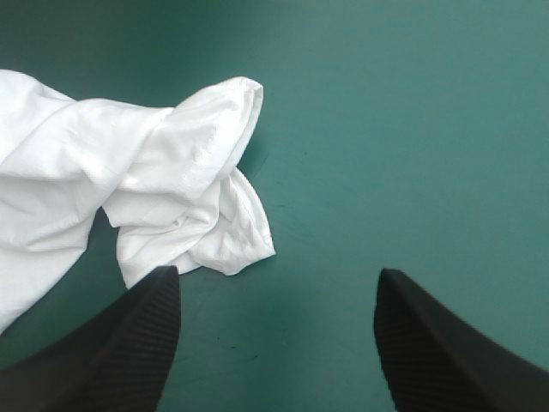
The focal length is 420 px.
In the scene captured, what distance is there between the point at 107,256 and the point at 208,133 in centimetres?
13.8

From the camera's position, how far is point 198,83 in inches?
15.95

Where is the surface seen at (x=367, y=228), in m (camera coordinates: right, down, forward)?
(0.082, 0.038, 0.372)

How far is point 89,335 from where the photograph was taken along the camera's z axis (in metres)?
0.08

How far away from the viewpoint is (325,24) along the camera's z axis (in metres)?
0.42

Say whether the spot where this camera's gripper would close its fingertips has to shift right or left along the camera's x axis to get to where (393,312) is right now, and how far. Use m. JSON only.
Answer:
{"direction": "right", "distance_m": 0.028}

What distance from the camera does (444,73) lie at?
40.3 cm

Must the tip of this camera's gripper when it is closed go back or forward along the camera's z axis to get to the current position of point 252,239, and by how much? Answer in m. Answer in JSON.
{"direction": "forward", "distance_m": 0.223}

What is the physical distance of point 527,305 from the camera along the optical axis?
352mm

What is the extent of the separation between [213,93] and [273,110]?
2.69 inches

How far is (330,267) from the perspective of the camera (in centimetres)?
36.5

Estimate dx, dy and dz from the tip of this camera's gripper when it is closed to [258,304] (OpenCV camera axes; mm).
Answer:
(-14, 68, 235)

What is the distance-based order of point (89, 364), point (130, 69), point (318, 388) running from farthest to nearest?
point (130, 69) > point (318, 388) > point (89, 364)

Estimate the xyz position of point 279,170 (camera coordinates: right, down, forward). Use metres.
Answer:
(0.005, -0.014, 0.385)

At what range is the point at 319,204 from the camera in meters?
0.38

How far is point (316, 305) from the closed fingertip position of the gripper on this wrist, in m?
0.25

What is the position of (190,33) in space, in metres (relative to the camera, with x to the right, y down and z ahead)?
(-0.083, -0.149, 0.418)

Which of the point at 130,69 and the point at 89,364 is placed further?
the point at 130,69

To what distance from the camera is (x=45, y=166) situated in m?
0.34

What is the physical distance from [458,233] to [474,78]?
0.487ft

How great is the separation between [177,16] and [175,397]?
347mm

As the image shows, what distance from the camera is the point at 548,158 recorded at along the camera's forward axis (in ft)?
1.24

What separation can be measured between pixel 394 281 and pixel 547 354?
1.053ft

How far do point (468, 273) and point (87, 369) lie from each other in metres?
0.35

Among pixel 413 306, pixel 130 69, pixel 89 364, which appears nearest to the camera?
pixel 89 364
